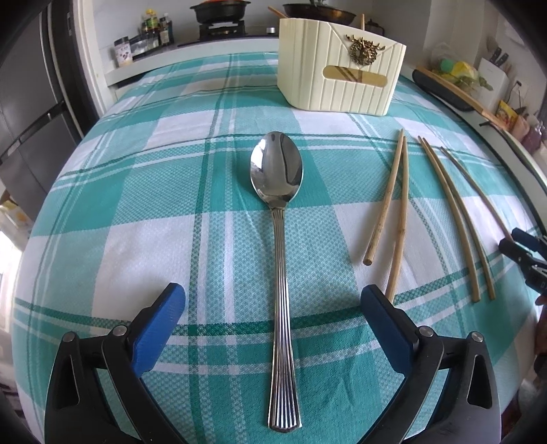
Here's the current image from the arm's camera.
Find the depth of point <136, 294>. No need to be exact.
Answer: 108 mm
What's the depth to point <199, 212>? No need to be exact.
Answer: 145 mm
What's the range from the camera to point <443, 294>? No need to be exact.
Answer: 109 mm
Please tell me the depth of point <290, 106> as seen from the camera. No need to be exact.
Answer: 252 mm
What's nearer the camera in this picture, point <165, 101> or point <138, 292>?
Answer: point <138, 292>
How far is point <205, 123> from where the picture was taken? No need to be exact.
Answer: 220 mm
